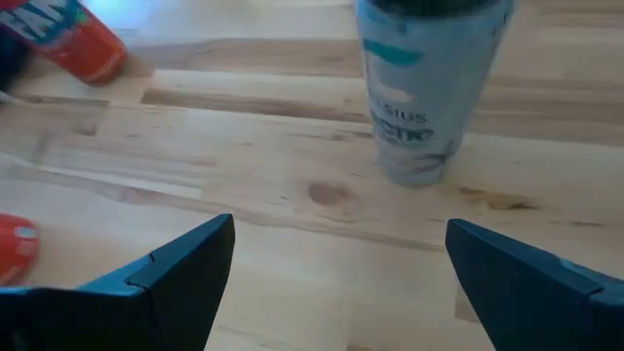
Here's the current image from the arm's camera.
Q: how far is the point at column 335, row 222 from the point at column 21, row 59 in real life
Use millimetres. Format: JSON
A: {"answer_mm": 465}
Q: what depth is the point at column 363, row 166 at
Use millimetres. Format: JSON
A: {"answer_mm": 252}
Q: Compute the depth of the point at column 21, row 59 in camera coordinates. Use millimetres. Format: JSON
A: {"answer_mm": 403}
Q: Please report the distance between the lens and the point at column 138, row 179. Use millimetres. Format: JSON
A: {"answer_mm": 298}
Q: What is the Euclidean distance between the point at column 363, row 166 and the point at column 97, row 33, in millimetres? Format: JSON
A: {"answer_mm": 303}
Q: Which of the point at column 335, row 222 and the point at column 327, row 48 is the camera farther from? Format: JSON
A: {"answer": "point at column 327, row 48"}
